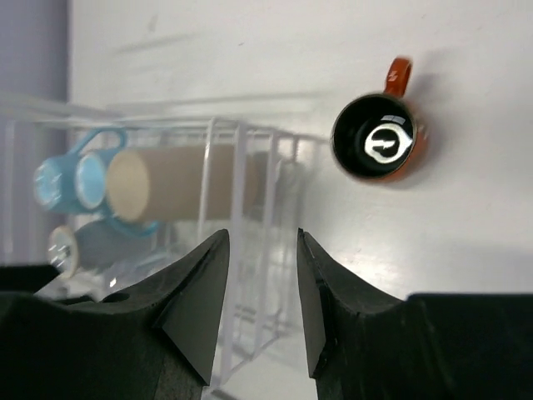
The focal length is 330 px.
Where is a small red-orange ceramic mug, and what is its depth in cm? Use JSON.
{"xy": [378, 137], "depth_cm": 31.2}
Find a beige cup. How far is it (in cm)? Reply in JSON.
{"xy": [154, 183], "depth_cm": 25.6}
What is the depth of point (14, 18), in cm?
59.5
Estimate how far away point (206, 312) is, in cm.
10.3
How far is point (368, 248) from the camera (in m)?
0.338
